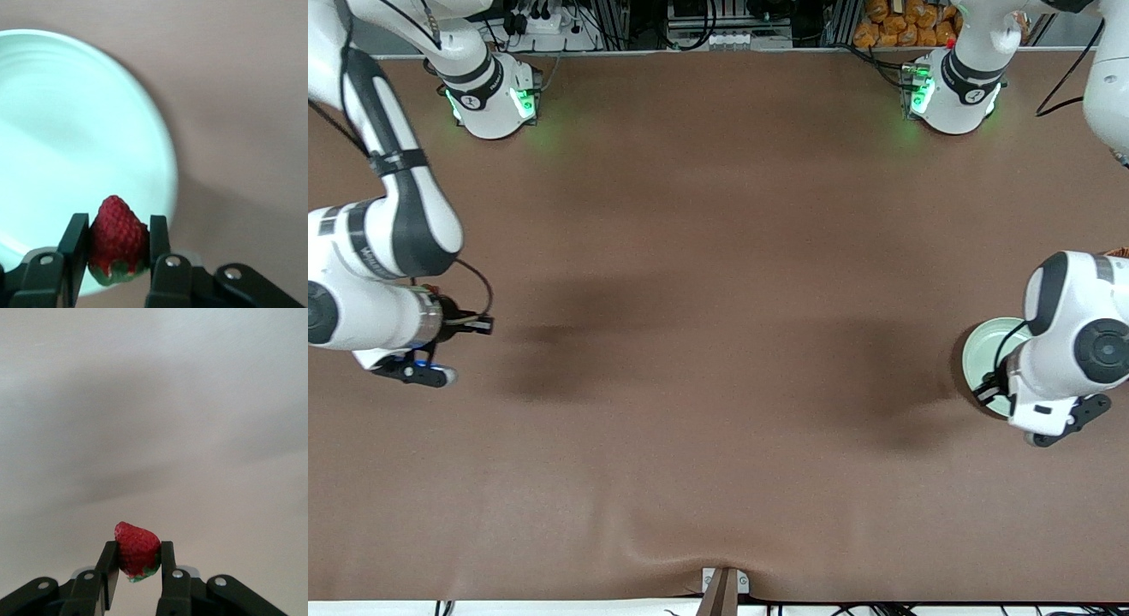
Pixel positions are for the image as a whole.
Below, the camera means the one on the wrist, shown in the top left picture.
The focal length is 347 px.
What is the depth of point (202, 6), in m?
0.226
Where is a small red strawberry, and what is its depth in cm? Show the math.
Position in the image: (117, 233)
Edge pixels: (118, 196), (118, 282)
Size in pixels = 282 - 196 = 86 px
Actual size ≈ 3.6 cm
Depth = focal length · actual size / size in pixels = 347 · 3.6 / 86 = 14.5 cm
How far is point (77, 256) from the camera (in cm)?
13.2
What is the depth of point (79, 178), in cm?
26.1
